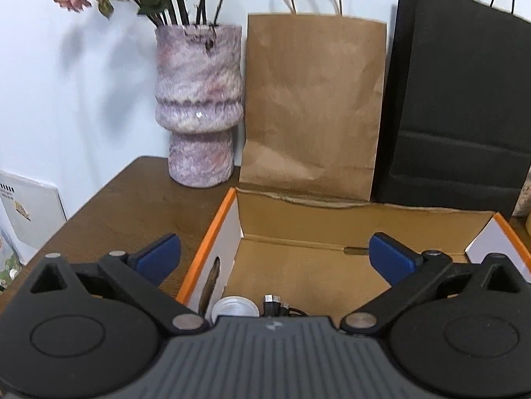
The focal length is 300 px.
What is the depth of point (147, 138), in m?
0.549
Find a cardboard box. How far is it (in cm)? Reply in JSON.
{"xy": [300, 249], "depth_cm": 33.4}
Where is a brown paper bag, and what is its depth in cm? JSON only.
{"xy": [315, 70], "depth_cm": 39.6}
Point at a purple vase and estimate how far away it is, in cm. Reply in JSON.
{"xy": [198, 84], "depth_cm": 36.3}
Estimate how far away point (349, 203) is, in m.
0.309
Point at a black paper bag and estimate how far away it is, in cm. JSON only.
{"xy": [469, 73], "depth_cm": 31.8}
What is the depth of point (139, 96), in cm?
51.4
